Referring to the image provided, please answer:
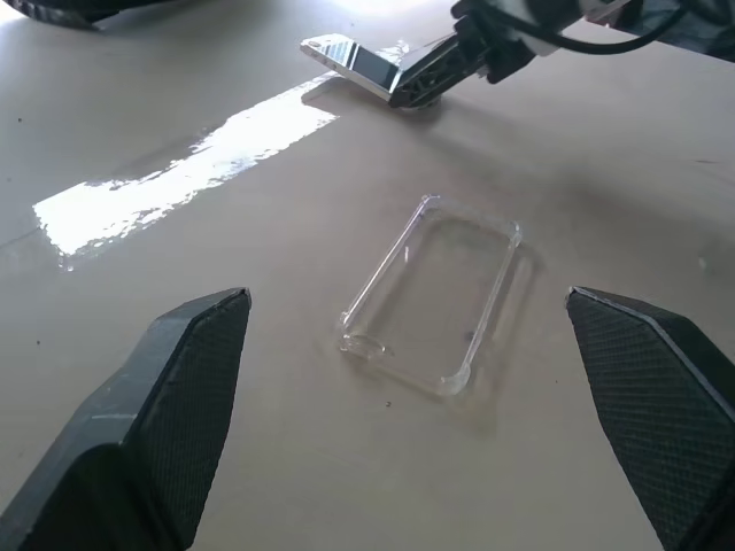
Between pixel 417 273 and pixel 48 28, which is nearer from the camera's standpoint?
pixel 417 273

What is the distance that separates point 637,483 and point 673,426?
0.60 inches

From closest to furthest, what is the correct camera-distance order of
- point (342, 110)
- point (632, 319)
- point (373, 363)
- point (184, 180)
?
point (632, 319) → point (373, 363) → point (184, 180) → point (342, 110)

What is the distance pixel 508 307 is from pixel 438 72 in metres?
0.181

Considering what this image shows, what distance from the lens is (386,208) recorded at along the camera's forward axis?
0.263 m

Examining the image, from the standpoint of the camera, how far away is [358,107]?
343mm

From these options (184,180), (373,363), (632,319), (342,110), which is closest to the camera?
(632,319)

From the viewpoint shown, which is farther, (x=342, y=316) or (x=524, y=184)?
(x=524, y=184)

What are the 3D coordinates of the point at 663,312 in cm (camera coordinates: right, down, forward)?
(5.0, 0.6, 7.6)

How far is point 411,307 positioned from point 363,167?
116 millimetres

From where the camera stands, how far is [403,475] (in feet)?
0.519

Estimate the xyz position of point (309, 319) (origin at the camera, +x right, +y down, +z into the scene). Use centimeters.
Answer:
(-2.6, 1.9, 20.3)

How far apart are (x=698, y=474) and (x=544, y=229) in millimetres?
215

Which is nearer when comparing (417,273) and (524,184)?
(417,273)

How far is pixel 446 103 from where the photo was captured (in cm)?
36.7

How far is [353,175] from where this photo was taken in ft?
0.925

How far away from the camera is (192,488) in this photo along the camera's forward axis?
0.070 m

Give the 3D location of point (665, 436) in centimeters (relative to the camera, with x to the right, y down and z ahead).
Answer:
(4.6, 2.4, 6.9)

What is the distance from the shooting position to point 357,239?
0.791ft

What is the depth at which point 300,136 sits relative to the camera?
30.4 cm

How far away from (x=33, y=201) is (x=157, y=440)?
9.15 inches

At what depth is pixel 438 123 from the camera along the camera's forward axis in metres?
0.345

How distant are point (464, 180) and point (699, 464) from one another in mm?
249
